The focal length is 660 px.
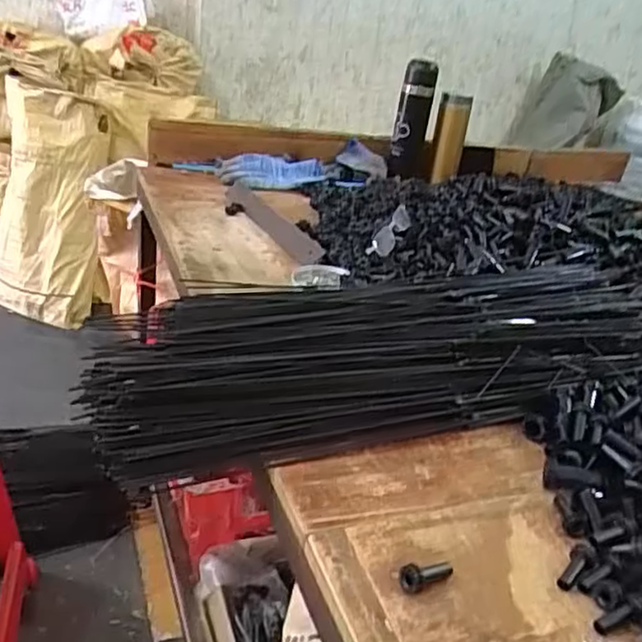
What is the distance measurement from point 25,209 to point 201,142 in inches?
36.68

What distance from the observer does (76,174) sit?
1921 millimetres

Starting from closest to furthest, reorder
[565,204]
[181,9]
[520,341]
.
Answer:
[520,341]
[565,204]
[181,9]

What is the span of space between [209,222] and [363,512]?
61.5cm

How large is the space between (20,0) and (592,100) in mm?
2203

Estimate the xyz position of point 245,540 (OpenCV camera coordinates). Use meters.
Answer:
(-0.125, 0.364, 1.093)

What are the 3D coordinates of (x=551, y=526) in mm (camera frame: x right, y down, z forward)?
(180, 160, 512)

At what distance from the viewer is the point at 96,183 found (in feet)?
4.218

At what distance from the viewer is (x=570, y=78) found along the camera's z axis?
2.649 meters

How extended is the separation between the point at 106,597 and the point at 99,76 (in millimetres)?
1506

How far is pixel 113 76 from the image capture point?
2.002m

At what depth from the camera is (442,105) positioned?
1230mm

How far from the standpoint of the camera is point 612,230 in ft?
3.413

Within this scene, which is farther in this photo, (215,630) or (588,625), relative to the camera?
(215,630)

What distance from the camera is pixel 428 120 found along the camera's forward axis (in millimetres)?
1245

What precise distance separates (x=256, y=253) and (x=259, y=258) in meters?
0.022

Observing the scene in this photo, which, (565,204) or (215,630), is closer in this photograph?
(215,630)

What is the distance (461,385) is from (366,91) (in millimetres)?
2246

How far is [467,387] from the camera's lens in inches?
23.60

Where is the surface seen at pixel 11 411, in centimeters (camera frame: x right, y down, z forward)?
(-76.0, 22.4, 161.9)

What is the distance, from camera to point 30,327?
196.6 centimetres

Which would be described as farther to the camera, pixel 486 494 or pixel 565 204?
pixel 565 204

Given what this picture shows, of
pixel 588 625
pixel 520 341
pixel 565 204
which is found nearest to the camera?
pixel 588 625
